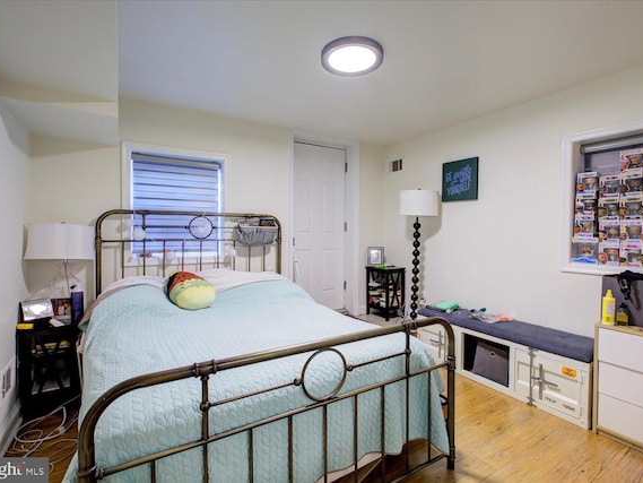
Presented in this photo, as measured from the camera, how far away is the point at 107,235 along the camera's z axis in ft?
9.48

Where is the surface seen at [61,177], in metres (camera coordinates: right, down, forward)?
(-2.07, -0.52, 2.71)

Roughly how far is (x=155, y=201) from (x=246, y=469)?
8.52 feet

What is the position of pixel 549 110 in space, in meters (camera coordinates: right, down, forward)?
(1.88, -1.08, 2.66)

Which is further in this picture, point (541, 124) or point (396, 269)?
point (396, 269)

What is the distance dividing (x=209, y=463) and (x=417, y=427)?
1035 millimetres

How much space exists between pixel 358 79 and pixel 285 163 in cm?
142

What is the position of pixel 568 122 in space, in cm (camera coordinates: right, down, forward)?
(195, -93, 254)

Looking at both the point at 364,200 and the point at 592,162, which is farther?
the point at 364,200

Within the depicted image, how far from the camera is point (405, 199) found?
347 cm

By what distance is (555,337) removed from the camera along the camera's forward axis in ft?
7.67

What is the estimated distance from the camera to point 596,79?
2.38 metres

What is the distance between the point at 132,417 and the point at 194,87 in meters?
2.43

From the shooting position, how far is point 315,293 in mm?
4118

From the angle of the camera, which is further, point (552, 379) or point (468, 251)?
point (468, 251)

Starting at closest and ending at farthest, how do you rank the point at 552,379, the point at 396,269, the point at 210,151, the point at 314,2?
the point at 314,2 → the point at 552,379 → the point at 210,151 → the point at 396,269

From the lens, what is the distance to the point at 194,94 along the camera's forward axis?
110 inches

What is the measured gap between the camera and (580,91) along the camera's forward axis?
247cm

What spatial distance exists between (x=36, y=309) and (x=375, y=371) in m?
2.36

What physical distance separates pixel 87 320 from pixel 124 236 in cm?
82

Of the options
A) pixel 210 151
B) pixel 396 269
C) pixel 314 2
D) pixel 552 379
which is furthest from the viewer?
pixel 396 269

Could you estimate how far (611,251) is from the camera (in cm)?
237

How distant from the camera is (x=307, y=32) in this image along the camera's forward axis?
191 centimetres
